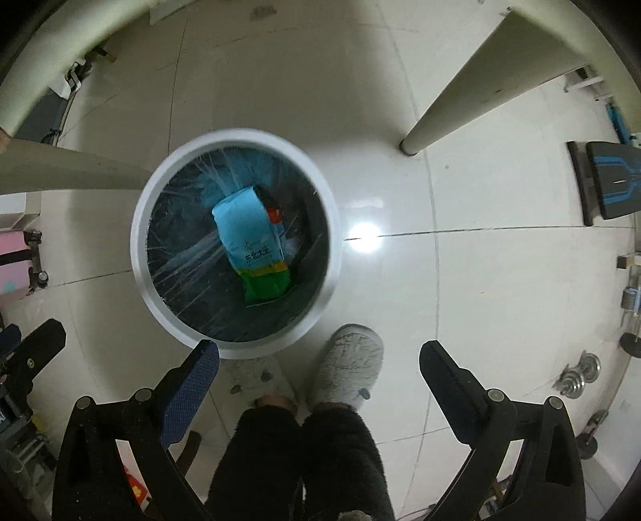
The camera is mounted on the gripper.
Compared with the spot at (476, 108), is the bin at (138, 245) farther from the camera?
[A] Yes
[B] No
[A] Yes

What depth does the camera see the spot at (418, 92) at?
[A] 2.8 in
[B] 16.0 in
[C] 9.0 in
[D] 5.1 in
[B] 16.0 in

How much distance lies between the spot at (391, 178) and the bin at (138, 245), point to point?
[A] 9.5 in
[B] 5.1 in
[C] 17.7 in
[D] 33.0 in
[C] 17.7 in

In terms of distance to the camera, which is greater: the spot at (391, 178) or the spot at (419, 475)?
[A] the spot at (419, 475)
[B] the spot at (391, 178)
[A] the spot at (419, 475)

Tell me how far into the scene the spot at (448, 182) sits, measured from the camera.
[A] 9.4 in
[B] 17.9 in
[B] 17.9 in

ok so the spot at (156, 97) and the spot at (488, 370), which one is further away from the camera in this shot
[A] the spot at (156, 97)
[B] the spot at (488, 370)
[B] the spot at (488, 370)

